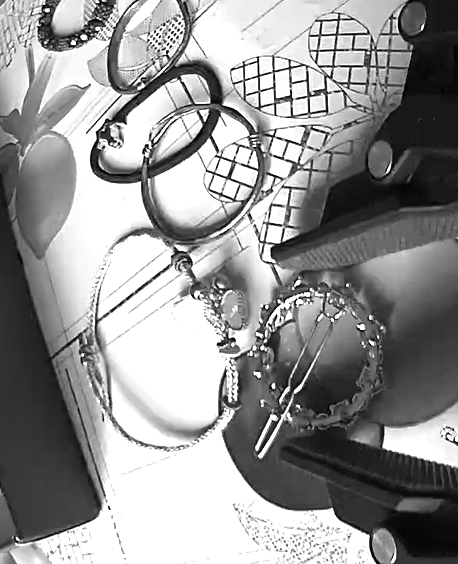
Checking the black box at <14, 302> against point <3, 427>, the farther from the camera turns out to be the black box at <14, 302>.
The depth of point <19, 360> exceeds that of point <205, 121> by 32 millimetres.
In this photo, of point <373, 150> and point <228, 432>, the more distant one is point <228, 432>.
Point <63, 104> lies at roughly 210 millimetres from the camera.
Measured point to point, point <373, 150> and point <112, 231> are 120 millimetres apart.
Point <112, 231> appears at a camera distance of 181 millimetres.
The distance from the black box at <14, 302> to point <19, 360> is 30 millimetres.
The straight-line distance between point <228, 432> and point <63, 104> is 166 millimetres.
